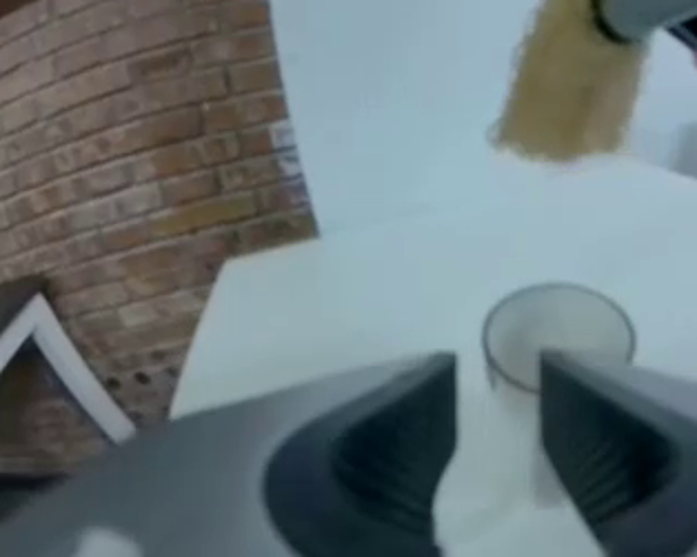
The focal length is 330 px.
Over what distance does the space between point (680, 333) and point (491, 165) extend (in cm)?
39.5

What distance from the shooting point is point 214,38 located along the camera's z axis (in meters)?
0.533

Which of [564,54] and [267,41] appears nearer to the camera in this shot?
[564,54]

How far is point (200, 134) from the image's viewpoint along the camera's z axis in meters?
0.620

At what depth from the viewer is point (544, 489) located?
0.551 feet

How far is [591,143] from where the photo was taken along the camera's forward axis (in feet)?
0.342

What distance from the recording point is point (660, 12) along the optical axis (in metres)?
0.051

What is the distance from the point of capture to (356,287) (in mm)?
400

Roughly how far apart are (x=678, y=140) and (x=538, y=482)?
1.187m

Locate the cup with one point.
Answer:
[558,338]

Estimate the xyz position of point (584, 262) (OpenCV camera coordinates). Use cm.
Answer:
(25.0, -0.5, 30.4)

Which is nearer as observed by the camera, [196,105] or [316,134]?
[316,134]

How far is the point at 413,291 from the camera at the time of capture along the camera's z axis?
362 millimetres

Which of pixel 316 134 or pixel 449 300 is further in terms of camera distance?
pixel 316 134

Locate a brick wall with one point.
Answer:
(23,154)

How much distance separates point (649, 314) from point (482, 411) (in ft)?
0.570

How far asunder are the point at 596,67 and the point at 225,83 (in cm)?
64.9

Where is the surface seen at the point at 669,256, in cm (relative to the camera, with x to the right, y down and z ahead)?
(33.8, -0.3, 25.3)

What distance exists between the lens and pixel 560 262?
318mm
